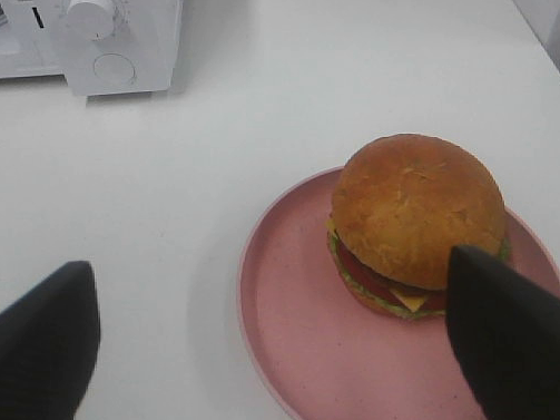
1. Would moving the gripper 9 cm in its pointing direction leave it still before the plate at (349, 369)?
Yes.
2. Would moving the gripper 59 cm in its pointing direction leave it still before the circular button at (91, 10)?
No.
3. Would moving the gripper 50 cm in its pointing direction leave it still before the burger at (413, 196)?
No.
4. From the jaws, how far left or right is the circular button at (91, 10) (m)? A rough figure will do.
Just about 0.13 m left.
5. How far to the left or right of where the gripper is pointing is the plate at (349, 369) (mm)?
My estimate is 51 mm right.
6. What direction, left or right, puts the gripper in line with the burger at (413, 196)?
I'm going with right.
